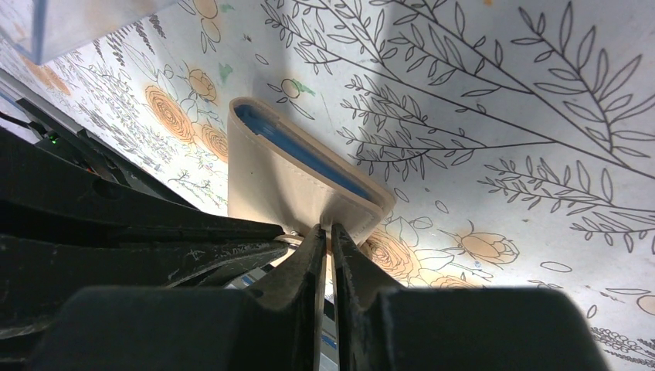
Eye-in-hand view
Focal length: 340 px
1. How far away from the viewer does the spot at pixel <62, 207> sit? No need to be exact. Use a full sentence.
From the viewpoint of this photo, the spot at pixel <62, 207> is 3 inches away.
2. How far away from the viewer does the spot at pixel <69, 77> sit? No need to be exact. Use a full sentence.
From the viewpoint of this photo, the spot at pixel <69, 77> is 10 inches away.
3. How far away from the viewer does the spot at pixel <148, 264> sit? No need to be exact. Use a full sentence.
From the viewpoint of this photo, the spot at pixel <148, 264> is 4 inches away.
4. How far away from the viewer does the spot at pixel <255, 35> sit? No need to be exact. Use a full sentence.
From the viewpoint of this photo, the spot at pixel <255, 35> is 5 inches away.
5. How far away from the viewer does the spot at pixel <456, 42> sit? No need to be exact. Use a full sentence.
From the viewpoint of this photo, the spot at pixel <456, 42> is 3 inches away.
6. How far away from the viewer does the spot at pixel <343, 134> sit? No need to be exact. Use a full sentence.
From the viewpoint of this photo, the spot at pixel <343, 134> is 5 inches away.
